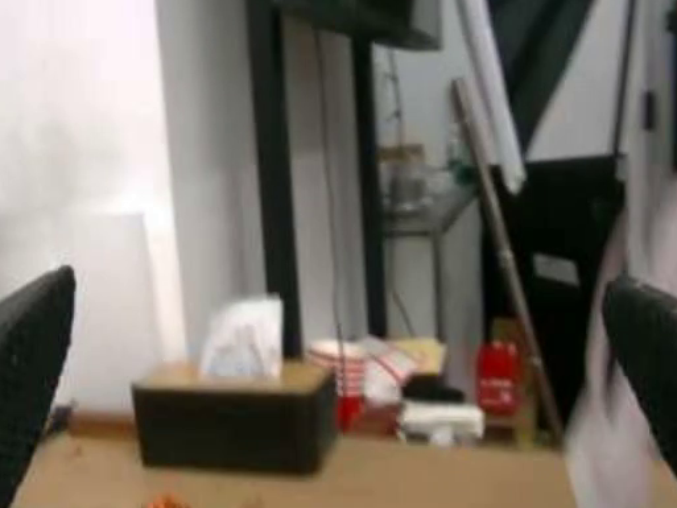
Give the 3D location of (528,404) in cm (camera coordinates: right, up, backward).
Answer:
(74.8, -45.2, -262.1)

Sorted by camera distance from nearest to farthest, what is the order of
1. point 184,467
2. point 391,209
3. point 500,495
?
point 500,495
point 184,467
point 391,209

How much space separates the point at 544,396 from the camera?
255.7 centimetres

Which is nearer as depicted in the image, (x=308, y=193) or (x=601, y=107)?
(x=308, y=193)

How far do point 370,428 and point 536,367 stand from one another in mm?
1681

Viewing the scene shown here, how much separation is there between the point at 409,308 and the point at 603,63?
4.132 feet

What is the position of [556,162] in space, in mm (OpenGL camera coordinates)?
(845, 266, -2595)

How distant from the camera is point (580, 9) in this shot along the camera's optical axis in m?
1.231

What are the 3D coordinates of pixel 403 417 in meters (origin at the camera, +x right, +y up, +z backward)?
(0.110, -0.216, -1.134)

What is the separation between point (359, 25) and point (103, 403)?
579mm

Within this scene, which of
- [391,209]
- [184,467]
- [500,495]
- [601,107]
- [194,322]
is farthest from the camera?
[601,107]

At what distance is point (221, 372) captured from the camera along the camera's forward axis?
769 millimetres

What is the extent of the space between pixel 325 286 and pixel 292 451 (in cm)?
50.2

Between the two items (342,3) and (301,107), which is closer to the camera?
(342,3)

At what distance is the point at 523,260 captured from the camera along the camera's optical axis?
2.751m

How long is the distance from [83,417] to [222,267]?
25.4cm

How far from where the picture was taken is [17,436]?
9.3 cm

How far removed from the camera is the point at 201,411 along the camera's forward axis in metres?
0.728

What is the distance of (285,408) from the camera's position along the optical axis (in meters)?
0.701

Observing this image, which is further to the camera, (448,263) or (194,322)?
(448,263)

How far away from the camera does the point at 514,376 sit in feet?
8.572

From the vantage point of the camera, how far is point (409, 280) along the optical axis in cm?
185.9

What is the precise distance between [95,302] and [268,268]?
249 mm
